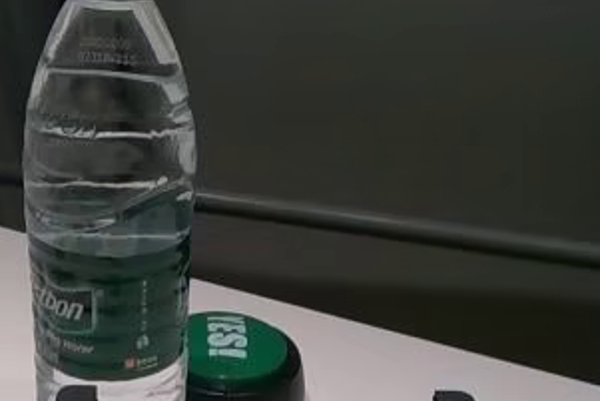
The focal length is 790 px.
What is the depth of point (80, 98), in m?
0.26
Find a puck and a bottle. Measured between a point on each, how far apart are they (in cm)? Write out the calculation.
Puck: pixel (236, 364), depth ~ 37.4 cm
Bottle: pixel (108, 206), depth ~ 26.4 cm
Offset across the image ~ 7.6 cm
Depth offset = 37.4 - 26.4 = 11.0 cm
Total distance = sqrt(offset across the image**2 + depth offset**2) = sqrt(7.6**2 + 11.0**2) = 13.4 cm
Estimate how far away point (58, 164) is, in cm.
26.3
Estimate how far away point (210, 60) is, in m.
0.89
